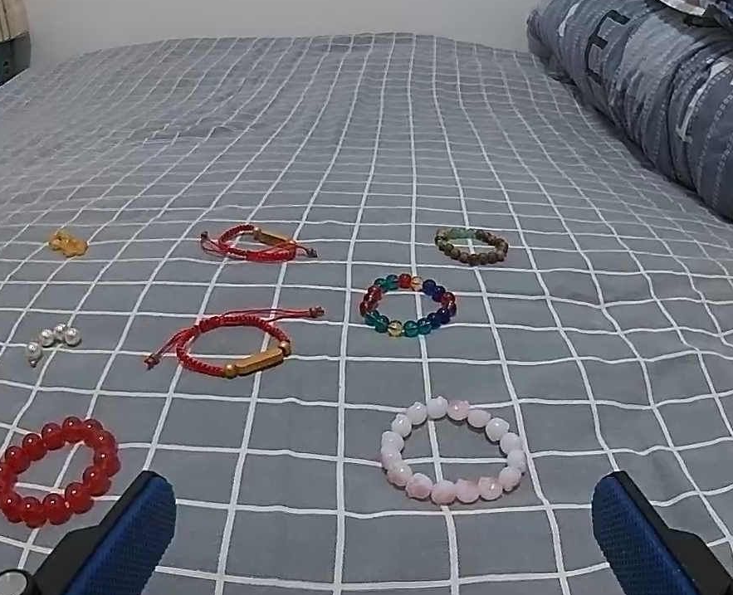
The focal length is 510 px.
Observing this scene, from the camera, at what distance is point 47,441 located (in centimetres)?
24.0

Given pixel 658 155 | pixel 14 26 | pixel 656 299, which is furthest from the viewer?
pixel 14 26

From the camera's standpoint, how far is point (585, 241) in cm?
44.6

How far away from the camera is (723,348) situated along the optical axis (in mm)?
321

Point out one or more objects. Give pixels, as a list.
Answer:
- pink bead bracelet [451, 463]

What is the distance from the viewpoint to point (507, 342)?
12.93 inches

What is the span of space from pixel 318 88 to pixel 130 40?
686mm

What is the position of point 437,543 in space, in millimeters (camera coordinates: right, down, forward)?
(31, 108, 205)

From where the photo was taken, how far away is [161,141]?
709 millimetres

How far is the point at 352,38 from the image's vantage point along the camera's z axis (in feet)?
3.819

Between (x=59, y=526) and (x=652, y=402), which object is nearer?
(x=59, y=526)

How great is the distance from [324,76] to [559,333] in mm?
848

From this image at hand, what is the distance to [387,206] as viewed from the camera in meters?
0.499

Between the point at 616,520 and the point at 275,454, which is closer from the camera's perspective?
the point at 616,520

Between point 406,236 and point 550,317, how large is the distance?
14.9 cm

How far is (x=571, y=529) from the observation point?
0.687 ft

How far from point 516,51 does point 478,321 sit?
3.570 feet

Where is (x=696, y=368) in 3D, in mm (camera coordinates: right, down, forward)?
(231, 46, 303)
